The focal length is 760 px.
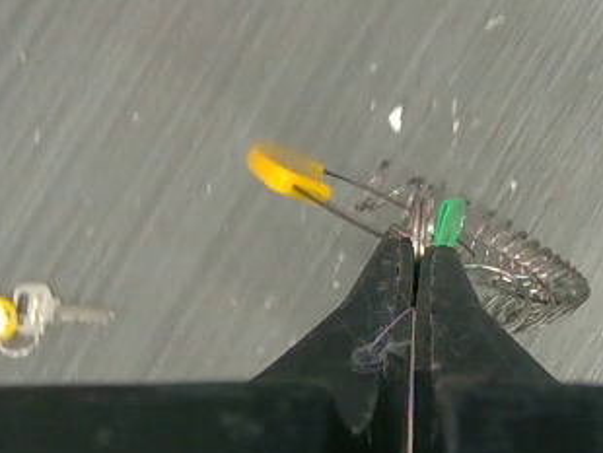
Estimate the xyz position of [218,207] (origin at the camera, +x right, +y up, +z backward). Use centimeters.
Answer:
(-3.8, 1.0, -37.8)

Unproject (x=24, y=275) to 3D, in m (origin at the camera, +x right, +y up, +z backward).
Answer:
(-0.136, -0.023, -0.406)

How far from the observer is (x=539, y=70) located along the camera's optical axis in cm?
33.4

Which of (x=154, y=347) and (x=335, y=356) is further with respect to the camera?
(x=154, y=347)

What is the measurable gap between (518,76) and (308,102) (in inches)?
3.94

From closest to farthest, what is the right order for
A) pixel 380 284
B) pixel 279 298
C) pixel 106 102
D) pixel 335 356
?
pixel 335 356, pixel 380 284, pixel 279 298, pixel 106 102

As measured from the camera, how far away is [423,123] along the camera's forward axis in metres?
0.349

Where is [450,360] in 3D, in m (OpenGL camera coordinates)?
(0.017, -0.015, -0.087)

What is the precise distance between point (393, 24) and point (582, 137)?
4.05 inches

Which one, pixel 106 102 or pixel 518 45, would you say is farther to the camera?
pixel 106 102

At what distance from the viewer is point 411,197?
34.9 cm

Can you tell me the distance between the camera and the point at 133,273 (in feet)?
1.280

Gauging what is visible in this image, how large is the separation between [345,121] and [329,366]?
28.1 centimetres

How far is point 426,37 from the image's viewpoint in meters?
0.349

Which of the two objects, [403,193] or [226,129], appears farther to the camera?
[226,129]

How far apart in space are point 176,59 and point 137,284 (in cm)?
11.2

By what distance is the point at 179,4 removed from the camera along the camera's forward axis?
384 mm

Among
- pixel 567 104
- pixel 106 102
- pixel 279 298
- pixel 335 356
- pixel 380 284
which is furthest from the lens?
pixel 106 102

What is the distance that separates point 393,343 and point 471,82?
270mm

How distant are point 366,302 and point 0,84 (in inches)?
13.85

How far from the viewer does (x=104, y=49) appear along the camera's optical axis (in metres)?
0.395

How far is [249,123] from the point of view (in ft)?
1.224

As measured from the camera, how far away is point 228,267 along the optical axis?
37.6cm
